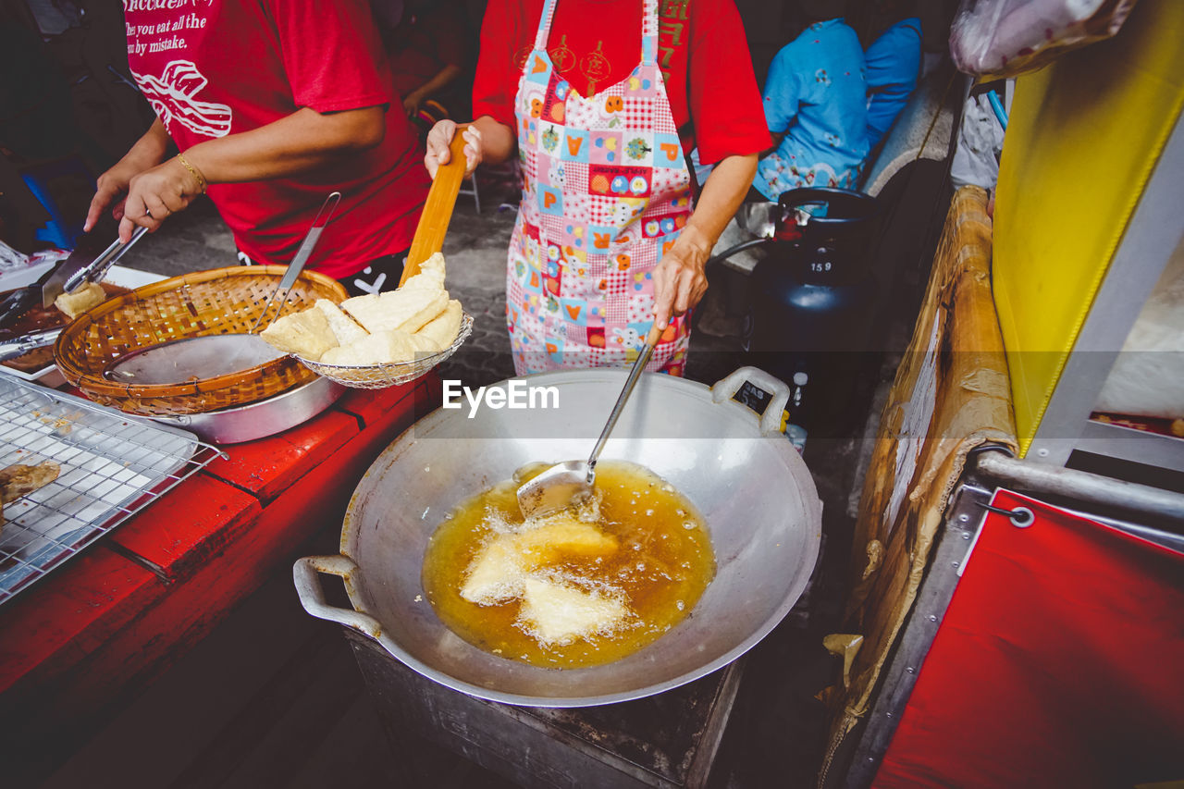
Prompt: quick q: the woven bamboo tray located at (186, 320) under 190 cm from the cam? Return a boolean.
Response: true

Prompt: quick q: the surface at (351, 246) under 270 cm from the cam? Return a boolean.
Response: true

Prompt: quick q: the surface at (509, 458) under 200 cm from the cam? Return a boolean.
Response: true

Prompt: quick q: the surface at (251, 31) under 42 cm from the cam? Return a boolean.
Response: false

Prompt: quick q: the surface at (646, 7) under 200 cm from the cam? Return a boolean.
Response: true

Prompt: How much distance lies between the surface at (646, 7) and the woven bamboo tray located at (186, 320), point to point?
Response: roughly 81.9 cm

